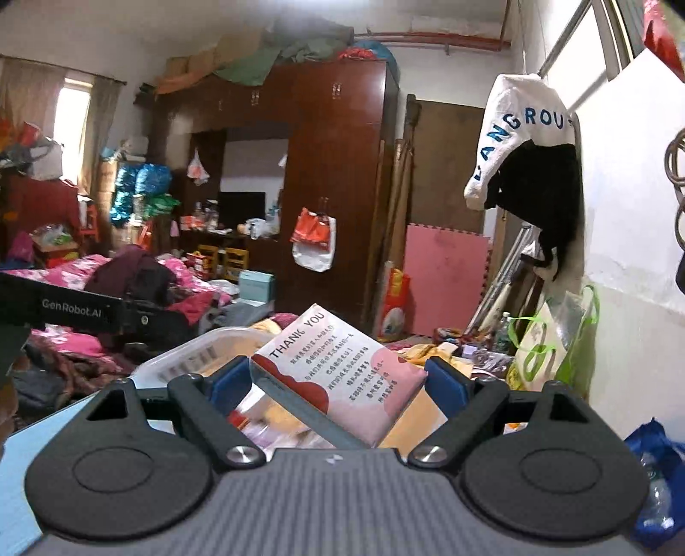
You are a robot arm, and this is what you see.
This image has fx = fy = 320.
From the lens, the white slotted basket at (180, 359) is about 0.30 metres away.
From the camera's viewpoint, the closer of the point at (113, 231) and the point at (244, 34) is the point at (244, 34).
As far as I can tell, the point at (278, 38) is 2.33 metres from the camera.
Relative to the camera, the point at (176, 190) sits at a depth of 2.91 metres.
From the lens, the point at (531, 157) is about 0.96 metres away.
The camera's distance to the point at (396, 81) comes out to 2.42 metres.
